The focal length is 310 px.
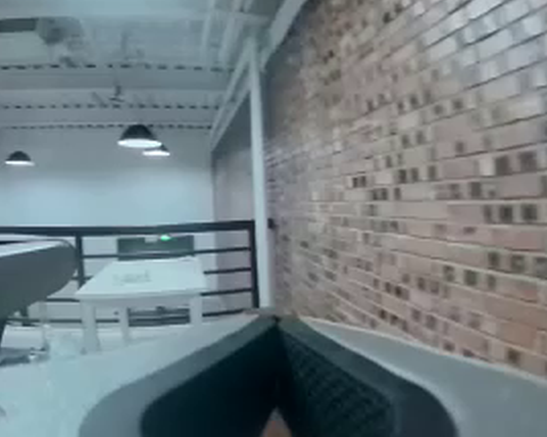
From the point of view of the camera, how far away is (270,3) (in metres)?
2.246

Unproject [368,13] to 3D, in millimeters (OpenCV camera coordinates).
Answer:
(405, -847, 1079)

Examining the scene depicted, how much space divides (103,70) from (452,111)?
434.0 centimetres

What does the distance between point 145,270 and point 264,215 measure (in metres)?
0.981

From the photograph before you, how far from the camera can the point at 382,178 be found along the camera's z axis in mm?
1171

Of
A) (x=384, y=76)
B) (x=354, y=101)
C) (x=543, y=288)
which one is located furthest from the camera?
(x=354, y=101)

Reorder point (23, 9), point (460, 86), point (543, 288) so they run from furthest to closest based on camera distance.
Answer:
point (23, 9), point (460, 86), point (543, 288)

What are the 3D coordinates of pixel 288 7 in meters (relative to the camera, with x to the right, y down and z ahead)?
(0.110, -1.516, 1.897)

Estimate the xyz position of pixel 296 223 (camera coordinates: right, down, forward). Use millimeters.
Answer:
(159, 37, 2102)

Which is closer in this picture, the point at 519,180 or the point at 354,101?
the point at 519,180

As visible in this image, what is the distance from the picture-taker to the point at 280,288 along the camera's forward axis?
8.469 ft

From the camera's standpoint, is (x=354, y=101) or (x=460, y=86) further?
(x=354, y=101)

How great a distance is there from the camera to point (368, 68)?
1153 mm

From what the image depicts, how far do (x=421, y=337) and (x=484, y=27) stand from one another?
3.310 ft

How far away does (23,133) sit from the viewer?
5.895 metres

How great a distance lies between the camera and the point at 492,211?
72.2 centimetres

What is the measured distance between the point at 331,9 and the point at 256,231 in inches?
71.48

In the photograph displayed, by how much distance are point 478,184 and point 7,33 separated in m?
3.601

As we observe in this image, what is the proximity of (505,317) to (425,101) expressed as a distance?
68.7cm

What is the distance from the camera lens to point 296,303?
2242mm

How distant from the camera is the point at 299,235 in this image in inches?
82.64

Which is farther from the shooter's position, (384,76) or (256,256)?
(256,256)

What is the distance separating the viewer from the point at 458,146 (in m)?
0.801
